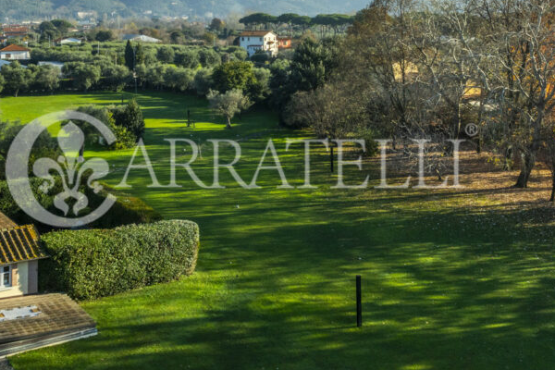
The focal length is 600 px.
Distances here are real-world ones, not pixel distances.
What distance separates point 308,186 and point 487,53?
10.1 meters

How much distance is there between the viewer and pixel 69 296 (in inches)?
595

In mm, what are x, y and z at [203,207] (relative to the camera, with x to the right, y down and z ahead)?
(-3143, 965, 25332)

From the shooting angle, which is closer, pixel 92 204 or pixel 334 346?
pixel 334 346

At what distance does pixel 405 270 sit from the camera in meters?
17.7

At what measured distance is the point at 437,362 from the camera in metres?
12.3

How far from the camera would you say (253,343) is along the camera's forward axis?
13.1 meters

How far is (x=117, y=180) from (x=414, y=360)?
2303 cm

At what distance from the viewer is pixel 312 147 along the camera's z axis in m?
42.6

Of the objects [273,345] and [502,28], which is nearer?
[273,345]

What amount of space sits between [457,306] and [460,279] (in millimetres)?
1890

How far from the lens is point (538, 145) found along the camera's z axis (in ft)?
87.9

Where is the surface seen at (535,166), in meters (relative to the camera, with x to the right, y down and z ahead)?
(13.34, -0.98, 32.06)

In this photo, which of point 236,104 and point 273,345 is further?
point 236,104

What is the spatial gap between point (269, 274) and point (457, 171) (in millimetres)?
16145

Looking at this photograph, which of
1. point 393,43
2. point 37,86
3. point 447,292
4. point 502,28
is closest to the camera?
point 447,292

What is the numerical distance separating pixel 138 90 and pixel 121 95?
4342 millimetres

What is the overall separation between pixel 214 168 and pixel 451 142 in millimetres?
13292

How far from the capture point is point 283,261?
18570mm

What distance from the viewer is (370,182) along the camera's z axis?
30688 mm

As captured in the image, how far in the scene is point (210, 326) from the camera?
45.5ft

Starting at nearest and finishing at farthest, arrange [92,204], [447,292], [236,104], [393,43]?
1. [447,292]
2. [92,204]
3. [393,43]
4. [236,104]

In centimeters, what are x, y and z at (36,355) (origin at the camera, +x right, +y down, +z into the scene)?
(-511, 362, 1238)
